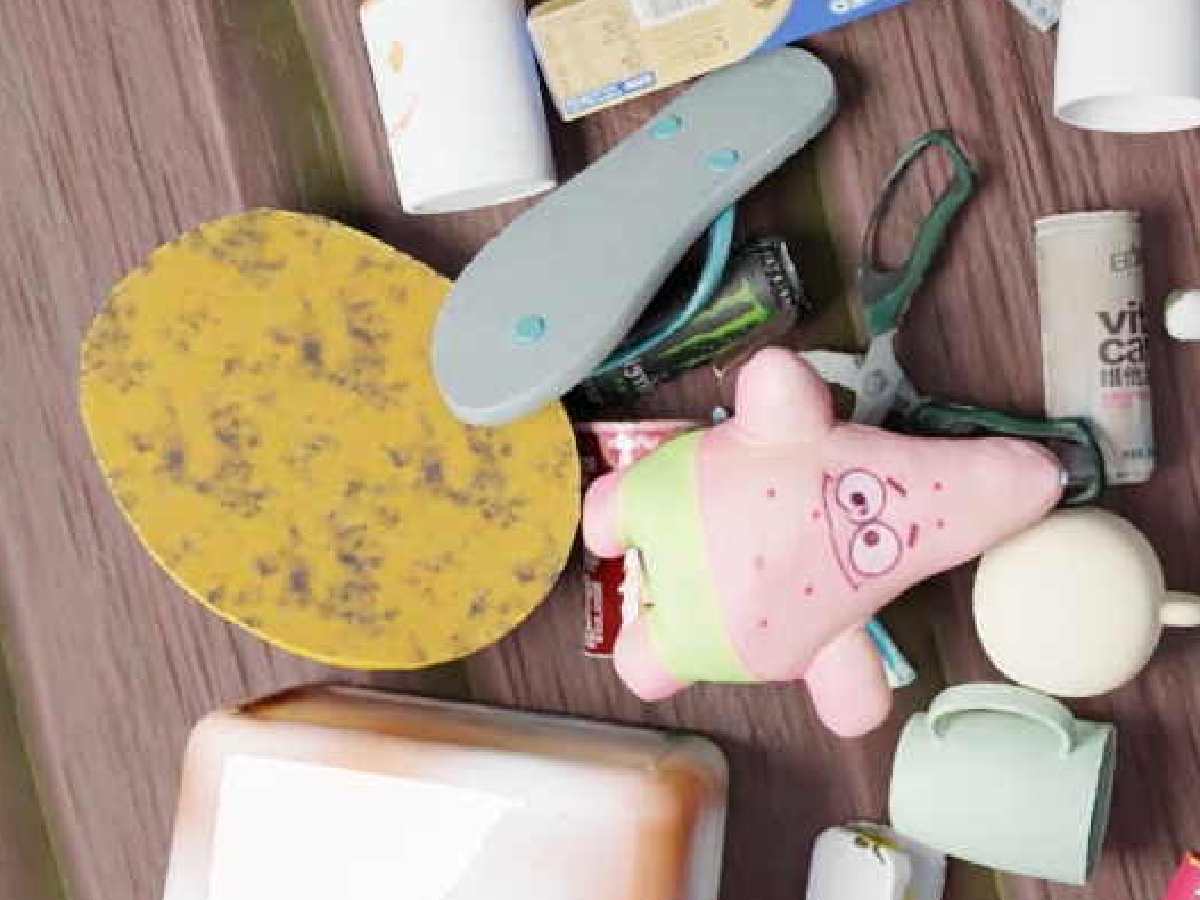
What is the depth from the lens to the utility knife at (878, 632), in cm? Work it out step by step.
Edge pixels: (726, 412), (908, 685)
Physical span parallel to the image plane ≈ 17.3 cm
Span in pixels = √((908 − 726)² + (685 − 412)²) = 328 px
Focal length ≈ 2090 px
Distance from the camera = focal length × physical span ÷ span in pixels = 2090 × 17.3 ÷ 328 = 110.2 cm
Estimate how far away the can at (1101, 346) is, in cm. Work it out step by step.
Edge pixels: (1094, 210), (1111, 484)
Physical span parallel to the image plane ≈ 13.9 cm
Span in pixels = √((1111 − 1094)² + (484 − 210)²) = 275 px
Distance from the camera = focal length × physical span ÷ span in pixels = 2090 × 13.9 ÷ 275 = 105.6 cm
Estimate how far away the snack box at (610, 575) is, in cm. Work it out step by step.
Edge pixels: (602, 419), (602, 658)
Physical span parallel to the image plane ≈ 12.3 cm
Span in pixels = 658 − 419 = 239 px
Distance from the camera = focal length × physical span ÷ span in pixels = 2090 × 12.3 ÷ 239 = 107.6 cm
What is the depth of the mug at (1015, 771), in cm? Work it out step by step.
Edge pixels: (894, 752), (1111, 798)
Physical span parallel to the image plane ≈ 11.2 cm
Span in pixels = √((1111 − 894)² + (798 − 752)²) = 222 px
Distance from the camera = focal length × physical span ÷ span in pixels = 2090 × 11.2 ÷ 222 = 105.4 cm
